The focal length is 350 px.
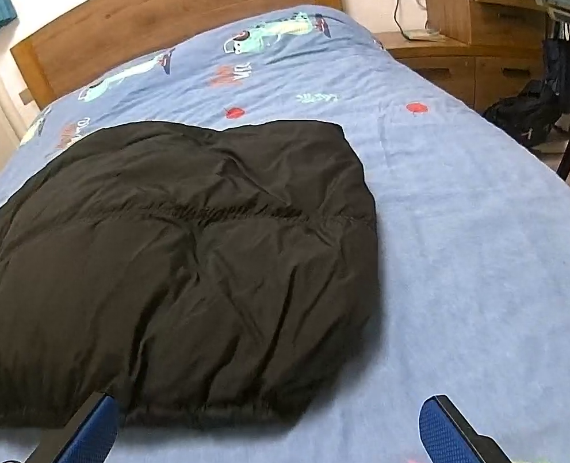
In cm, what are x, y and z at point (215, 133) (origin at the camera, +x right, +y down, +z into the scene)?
(-7.9, -11.7, 39.9)

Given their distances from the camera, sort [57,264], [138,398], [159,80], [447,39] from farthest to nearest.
[447,39], [159,80], [57,264], [138,398]

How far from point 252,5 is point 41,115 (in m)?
1.03

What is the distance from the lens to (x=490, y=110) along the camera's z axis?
1.30 metres

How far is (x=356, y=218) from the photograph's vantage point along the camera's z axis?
30.2cm

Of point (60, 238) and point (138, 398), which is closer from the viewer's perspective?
point (138, 398)

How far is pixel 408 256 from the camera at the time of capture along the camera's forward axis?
331 millimetres

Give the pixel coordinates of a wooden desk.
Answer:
(475, 6)

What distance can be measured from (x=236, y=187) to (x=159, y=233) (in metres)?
0.08

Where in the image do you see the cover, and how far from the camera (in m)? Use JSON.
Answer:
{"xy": [521, 276], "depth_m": 0.281}

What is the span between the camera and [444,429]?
0.276 feet

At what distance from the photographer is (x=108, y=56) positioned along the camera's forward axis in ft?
4.58

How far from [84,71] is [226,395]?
1775 millimetres

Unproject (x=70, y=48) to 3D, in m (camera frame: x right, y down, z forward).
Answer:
(-1.000, -0.947, 1.324)

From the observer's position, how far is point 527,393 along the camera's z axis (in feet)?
0.65

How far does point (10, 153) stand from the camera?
1483 millimetres

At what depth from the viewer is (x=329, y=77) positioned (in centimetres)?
79.2

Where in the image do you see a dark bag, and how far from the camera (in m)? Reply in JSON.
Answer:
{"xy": [527, 109], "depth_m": 1.092}

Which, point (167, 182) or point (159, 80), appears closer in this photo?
point (167, 182)

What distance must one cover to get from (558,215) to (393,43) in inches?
49.01
